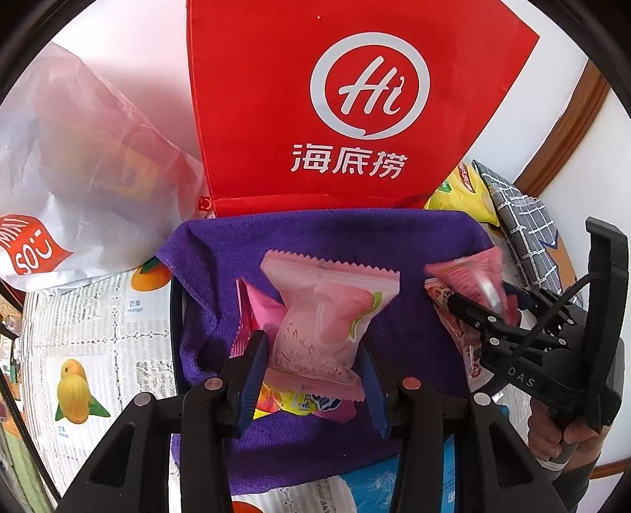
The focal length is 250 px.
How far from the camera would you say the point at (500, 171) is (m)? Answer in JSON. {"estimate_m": 0.418}
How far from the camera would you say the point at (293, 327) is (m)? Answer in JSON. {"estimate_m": 0.107}
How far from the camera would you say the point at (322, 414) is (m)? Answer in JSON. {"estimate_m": 0.151}
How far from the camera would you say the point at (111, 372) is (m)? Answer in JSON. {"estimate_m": 0.140}
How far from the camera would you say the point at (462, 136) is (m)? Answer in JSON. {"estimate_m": 0.167}
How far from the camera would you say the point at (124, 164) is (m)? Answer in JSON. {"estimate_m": 0.124}
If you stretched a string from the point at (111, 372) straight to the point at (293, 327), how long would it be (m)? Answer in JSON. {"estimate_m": 0.182}
